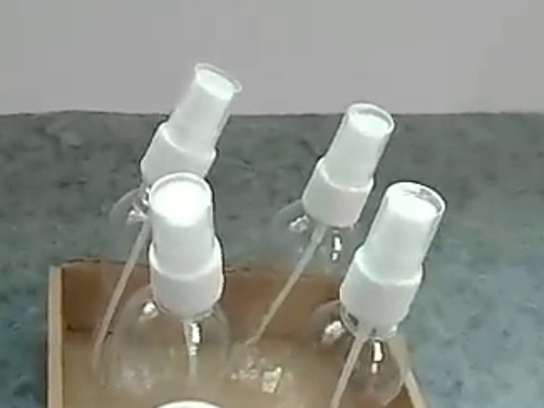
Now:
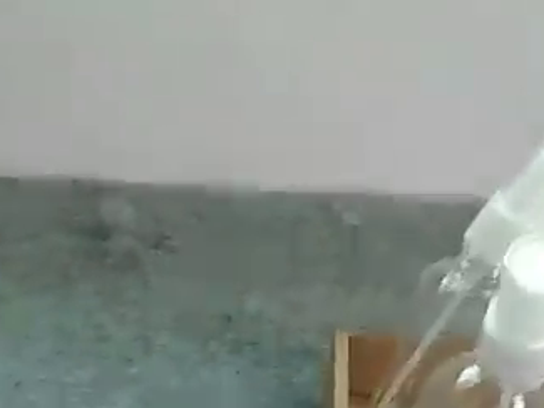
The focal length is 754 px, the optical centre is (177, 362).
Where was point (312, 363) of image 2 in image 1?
[36, 301]
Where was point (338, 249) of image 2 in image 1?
[61, 175]
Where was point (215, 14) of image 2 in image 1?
out of view
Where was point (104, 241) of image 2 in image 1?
out of view
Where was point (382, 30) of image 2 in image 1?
out of view
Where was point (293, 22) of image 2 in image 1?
out of view
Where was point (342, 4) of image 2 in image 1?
out of view
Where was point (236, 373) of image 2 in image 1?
out of view
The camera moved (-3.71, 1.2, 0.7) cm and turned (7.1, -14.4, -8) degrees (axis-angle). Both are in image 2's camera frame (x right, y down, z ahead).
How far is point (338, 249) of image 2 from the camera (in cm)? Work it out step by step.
In image 1: (61, 175)
Lens distortion: small
Without the rotation = (61, 175) rotated by (-7.1, 14.4, 8) degrees = (272, 272)
Disparity in x = 272 - 338 = -66 px
Pixels from centre = 272 - 177 = 95 px
Depth = (focal length × move right - pixels from centre × move ahead) / disparity = (754 × (-3.71) - 95 × 0.7) / (-66) = (-2797.34 - 66.5) / (-66) = -2863.84 / (-66) = 43.4 cm
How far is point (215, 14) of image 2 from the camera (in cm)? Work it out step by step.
In image 1: out of view, so can't triangulate
Depth ≈ 41.0 cm
